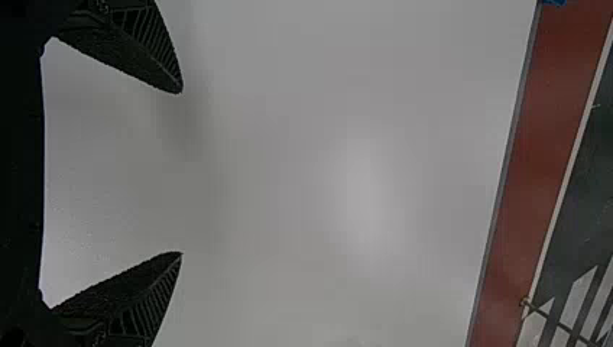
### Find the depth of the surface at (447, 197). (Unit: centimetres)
about 39.3 centimetres

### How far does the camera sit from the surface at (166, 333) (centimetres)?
about 26.5 centimetres

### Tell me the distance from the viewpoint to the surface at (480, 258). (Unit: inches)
about 19.3 inches

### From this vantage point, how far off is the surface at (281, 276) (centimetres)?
about 30.5 centimetres

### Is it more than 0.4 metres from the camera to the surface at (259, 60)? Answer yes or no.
no

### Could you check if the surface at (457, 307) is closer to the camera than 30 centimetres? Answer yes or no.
no

